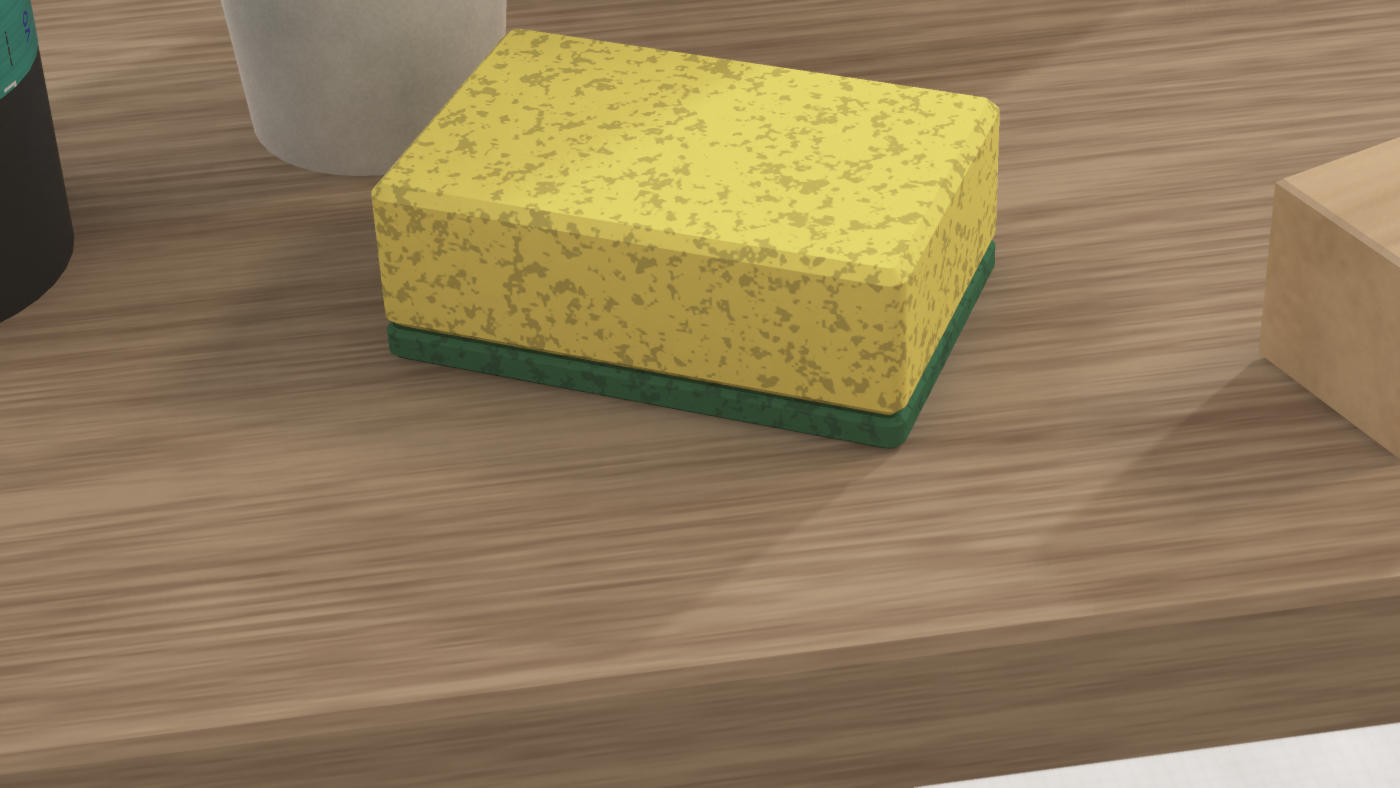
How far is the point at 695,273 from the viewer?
1.482 feet

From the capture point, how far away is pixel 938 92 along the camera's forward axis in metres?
0.484

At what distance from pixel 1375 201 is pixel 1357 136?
87 millimetres

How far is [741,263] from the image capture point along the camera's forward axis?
447 mm

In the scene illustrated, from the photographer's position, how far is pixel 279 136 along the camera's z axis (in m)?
0.536

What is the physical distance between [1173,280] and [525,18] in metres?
0.156

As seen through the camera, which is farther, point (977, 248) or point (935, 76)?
point (935, 76)

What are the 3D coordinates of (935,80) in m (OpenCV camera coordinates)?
(0.046, -0.061, 0.556)

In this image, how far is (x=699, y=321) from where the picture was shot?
0.457m

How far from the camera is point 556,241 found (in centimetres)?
45.8

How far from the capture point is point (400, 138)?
1.737 ft

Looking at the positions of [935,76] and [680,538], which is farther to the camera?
[935,76]

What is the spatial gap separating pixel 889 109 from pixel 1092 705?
0.360ft

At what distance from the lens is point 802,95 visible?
48.5cm

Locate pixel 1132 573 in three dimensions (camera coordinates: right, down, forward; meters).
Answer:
(0.065, 0.027, 0.432)

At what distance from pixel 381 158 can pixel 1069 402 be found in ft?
0.467

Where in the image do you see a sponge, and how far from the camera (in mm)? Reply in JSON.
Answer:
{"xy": [693, 234], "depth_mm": 450}

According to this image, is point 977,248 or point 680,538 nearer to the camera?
point 680,538
